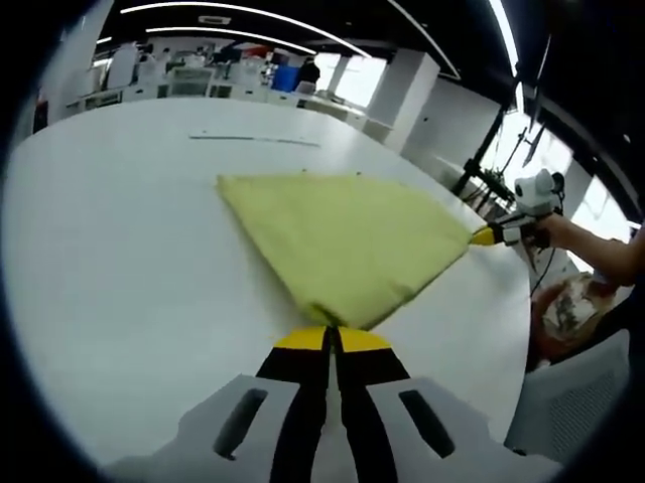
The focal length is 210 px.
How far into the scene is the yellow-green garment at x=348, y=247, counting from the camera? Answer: Somewhere near 0.198 meters.
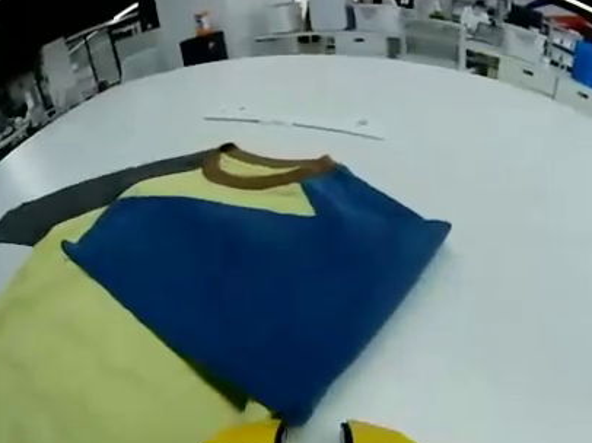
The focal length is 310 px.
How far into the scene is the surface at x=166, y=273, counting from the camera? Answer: Somewhere near 0.193 meters.
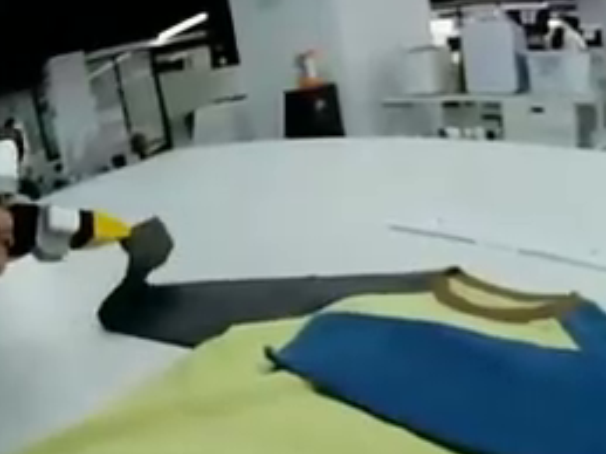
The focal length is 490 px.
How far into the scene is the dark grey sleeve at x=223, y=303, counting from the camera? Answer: Somewhere near 0.494 meters.
